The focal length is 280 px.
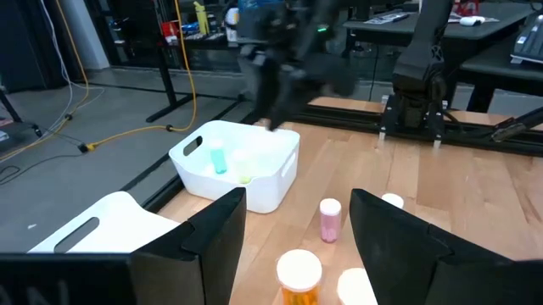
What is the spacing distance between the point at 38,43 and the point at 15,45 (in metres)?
0.255

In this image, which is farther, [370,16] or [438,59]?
[370,16]

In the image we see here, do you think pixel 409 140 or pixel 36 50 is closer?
pixel 409 140

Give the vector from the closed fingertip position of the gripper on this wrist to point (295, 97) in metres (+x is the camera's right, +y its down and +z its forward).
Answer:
(0.016, -0.089, 0.217)

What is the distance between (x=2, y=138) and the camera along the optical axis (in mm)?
2625

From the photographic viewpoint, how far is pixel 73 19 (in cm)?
440.0

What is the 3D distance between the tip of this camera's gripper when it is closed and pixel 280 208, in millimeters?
346

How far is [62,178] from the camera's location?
6.902 ft

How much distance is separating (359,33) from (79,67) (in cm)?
484.4

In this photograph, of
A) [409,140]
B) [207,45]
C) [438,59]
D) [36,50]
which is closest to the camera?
[438,59]

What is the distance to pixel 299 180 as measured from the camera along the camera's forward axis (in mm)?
508

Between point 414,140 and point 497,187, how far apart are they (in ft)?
0.580

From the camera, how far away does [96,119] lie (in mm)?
3067

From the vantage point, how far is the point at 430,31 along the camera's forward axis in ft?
1.606

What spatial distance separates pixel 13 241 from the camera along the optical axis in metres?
1.571

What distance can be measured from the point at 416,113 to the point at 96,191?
210.0cm

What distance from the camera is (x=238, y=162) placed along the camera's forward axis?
552 millimetres

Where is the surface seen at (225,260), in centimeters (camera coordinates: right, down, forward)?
(-1.4, 3.1, 8.0)

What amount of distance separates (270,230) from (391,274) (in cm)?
35.1

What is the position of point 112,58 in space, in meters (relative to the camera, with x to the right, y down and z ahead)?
(-3.007, -1.815, 5.059)

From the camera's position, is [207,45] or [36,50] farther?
[36,50]

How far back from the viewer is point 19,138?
9.113 ft

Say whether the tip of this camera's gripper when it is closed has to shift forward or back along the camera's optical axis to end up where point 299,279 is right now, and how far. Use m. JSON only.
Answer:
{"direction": "forward", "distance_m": 0.162}

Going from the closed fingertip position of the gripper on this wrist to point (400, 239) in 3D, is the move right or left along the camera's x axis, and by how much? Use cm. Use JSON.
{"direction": "right", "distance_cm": 2.2}

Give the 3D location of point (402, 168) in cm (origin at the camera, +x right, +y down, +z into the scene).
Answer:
(24.1, 2.4, 51.3)

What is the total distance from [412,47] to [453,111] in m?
0.260

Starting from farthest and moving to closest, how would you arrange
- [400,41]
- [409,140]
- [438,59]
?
[400,41] > [409,140] > [438,59]
